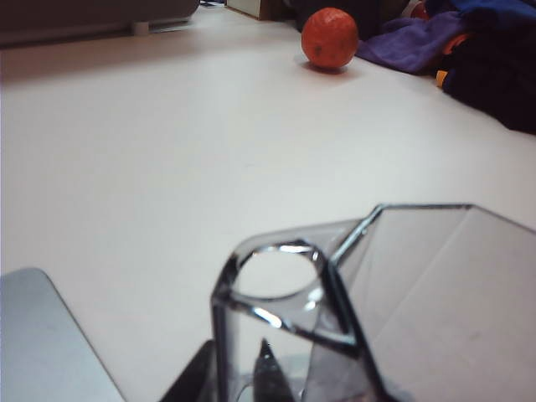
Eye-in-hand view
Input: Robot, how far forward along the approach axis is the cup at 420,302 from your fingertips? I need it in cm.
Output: 10.2 centimeters.
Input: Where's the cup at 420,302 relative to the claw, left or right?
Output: Right.
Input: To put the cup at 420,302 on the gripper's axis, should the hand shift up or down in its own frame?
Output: Down.
